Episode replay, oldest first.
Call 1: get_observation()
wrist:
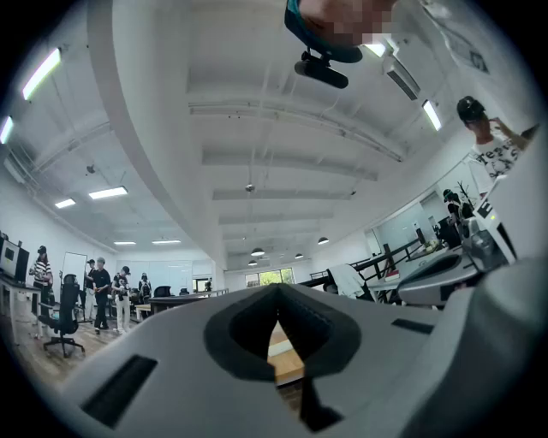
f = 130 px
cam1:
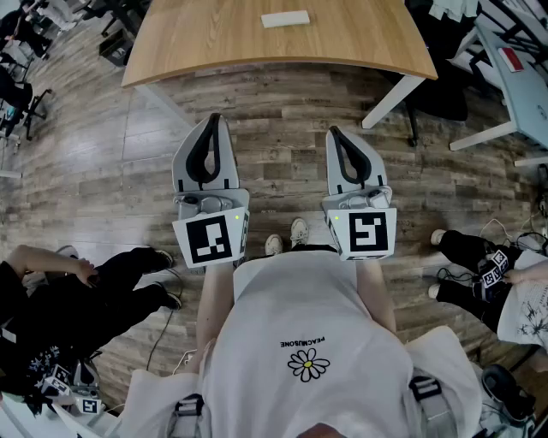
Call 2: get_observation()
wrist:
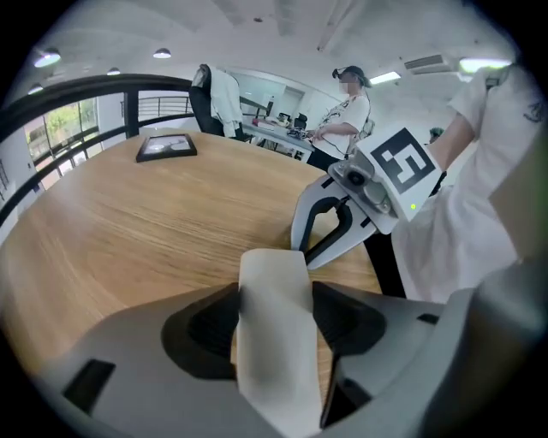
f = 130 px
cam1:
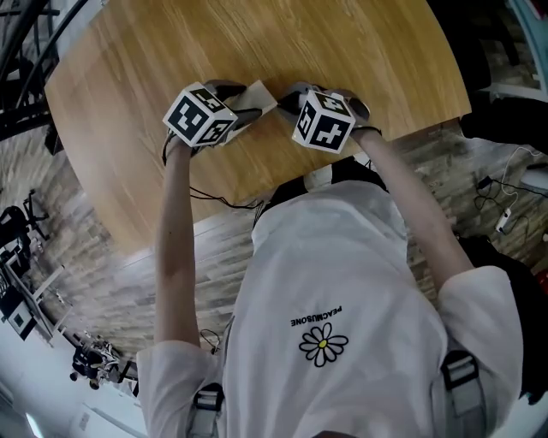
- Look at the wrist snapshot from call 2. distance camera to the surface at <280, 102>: 3.4m
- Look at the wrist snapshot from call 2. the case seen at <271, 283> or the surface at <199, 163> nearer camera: The case seen at <271, 283>
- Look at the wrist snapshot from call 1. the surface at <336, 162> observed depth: 3.1m
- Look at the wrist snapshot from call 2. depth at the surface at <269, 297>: 0.1m
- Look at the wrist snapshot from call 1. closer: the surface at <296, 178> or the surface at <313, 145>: The surface at <313, 145>
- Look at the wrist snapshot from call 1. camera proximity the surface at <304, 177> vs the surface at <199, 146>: The surface at <199, 146>
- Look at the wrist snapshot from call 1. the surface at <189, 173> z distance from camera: 2.0m
